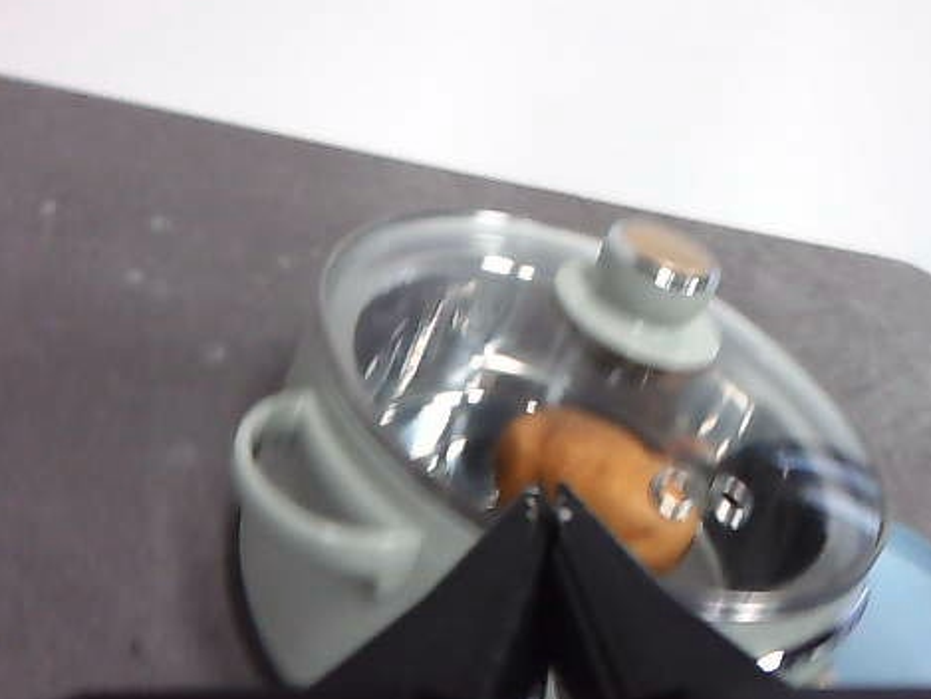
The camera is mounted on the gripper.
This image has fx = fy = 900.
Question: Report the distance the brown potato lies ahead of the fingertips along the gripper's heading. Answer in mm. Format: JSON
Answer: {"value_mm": 225}

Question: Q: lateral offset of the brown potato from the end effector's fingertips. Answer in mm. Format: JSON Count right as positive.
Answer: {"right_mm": 4}

